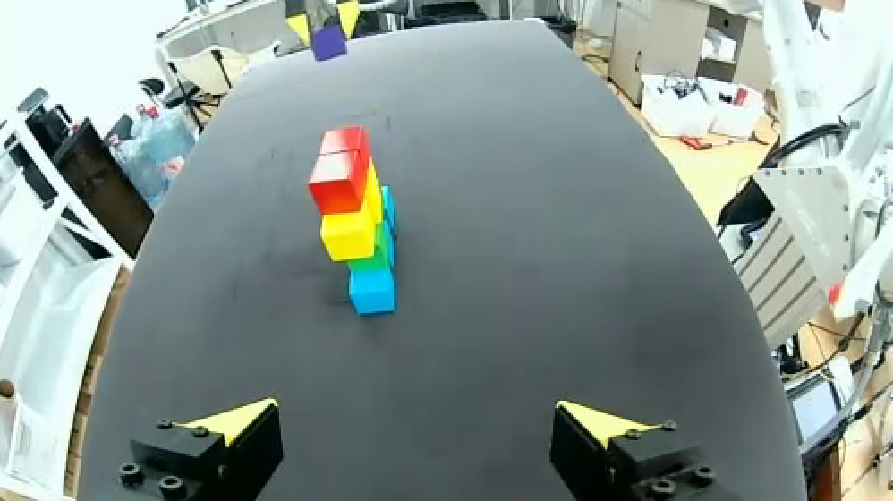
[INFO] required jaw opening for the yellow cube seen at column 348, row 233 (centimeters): 3.6
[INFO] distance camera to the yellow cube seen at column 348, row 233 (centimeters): 25.0
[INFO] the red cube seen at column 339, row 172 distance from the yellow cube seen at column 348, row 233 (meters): 0.041
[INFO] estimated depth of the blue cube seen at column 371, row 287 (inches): 11.3
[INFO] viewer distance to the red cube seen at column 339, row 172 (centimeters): 23.8
